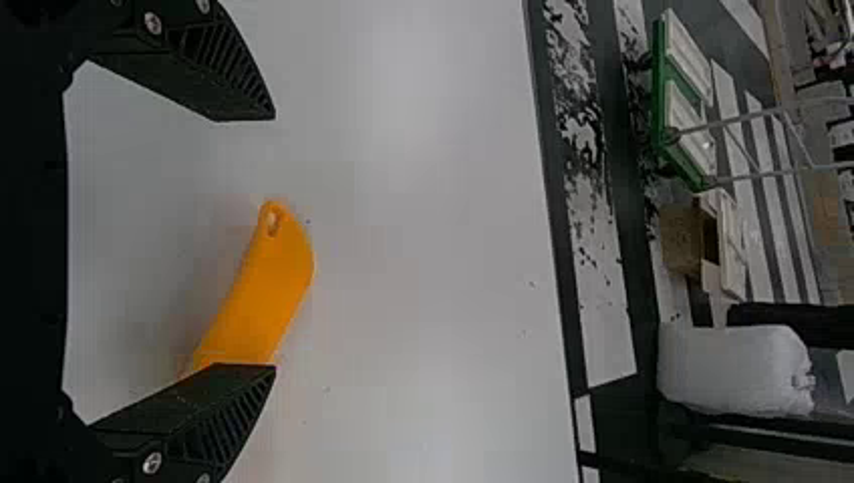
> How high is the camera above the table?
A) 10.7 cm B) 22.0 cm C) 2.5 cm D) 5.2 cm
B) 22.0 cm
